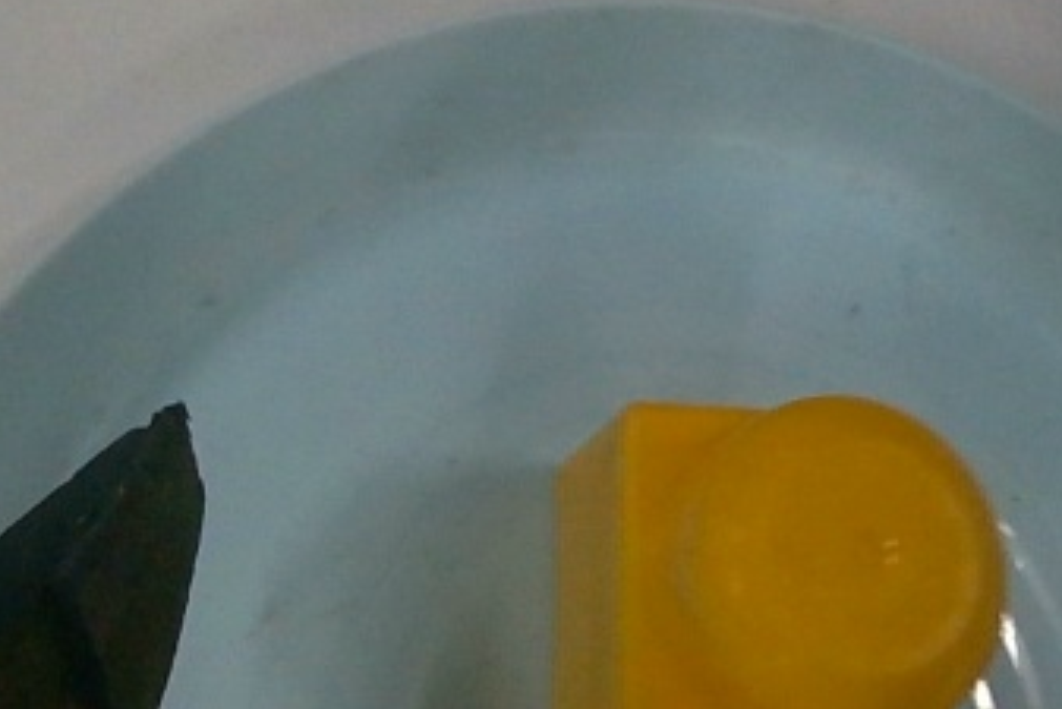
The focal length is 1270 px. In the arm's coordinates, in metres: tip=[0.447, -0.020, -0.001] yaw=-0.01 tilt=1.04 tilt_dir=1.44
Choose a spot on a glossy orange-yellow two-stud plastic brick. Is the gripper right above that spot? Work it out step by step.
Glossy orange-yellow two-stud plastic brick: pixel (783, 650)
Spot straight below the gripper: (716, 474)
Offset right in the image ≈ 0.004 m
Offset up in the image ≈ -0.014 m
Image right, in the arm's axes = (cos(yaw), sin(yaw)) = (cos(-0.01), sin(-0.01)) = (1.000, -0.010)
Image up, in the arm's axes = (-sin(yaw), cos(yaw)) = (0.010, 1.000)
Move = offset right · image right + offset up · image up = 0.004 · (1.000, -0.010) + (-0.014) · (0.010, 1.000) = (0.004, -0.014) m
Goal = tip + move = (0.447, -0.020) + (0.004, -0.014) = (0.451, -0.034) m
Distance to move = √(0.004² + (-0.014)²) = 0.015 m
Lined up (within 0.02 m)? 0.015 < 0.02, so yes
